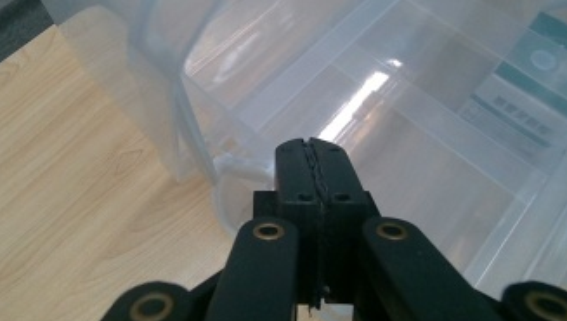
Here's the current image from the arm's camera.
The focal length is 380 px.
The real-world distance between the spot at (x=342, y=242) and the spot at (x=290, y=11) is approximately 36.2 centimetres.
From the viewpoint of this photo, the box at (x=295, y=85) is 36.8 centimetres away.
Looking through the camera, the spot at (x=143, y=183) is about 32.8 centimetres away.
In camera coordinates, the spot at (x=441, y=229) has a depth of 32.6 centimetres.
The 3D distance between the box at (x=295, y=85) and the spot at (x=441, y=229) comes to 18.4 centimetres.
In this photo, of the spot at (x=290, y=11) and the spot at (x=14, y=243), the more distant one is the spot at (x=290, y=11).
